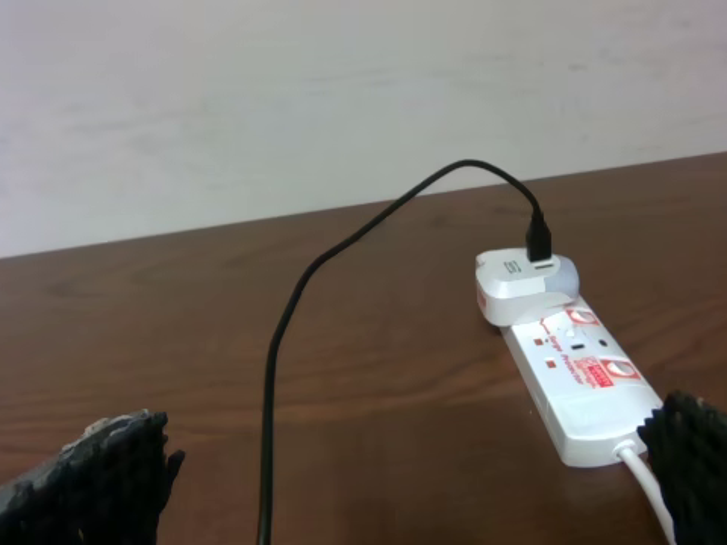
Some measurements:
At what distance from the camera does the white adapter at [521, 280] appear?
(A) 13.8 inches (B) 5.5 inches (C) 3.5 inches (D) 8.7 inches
A
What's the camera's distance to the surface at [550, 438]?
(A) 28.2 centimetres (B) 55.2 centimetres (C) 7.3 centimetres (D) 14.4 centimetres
A
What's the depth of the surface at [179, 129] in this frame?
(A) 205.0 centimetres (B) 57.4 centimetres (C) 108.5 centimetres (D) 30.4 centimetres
B
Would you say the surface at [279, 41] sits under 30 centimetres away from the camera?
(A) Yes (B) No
B
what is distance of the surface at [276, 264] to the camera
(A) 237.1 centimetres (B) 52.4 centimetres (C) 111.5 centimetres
B
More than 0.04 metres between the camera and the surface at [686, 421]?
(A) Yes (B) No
A
